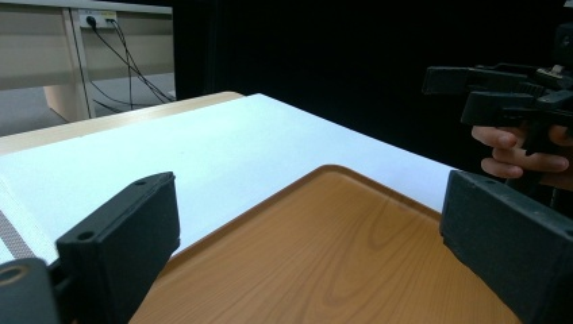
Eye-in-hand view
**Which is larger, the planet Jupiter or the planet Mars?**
Jupiter is much larger than Mars.

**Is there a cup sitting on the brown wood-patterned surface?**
No, there's no cup there.

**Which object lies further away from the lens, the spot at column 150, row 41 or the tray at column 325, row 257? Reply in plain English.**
That would be the spot at column 150, row 41.

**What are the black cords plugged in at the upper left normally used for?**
Supplying electric power to devices.

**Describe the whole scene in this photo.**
A brown tray with a wood-grain pattern lies on a table partly covered by a white sheet, with dark gripper jaws at the lower left and right. On the right, a hand is next to another black gripper-like device in front of a black background. Cables hang from an outlet in the upper left.

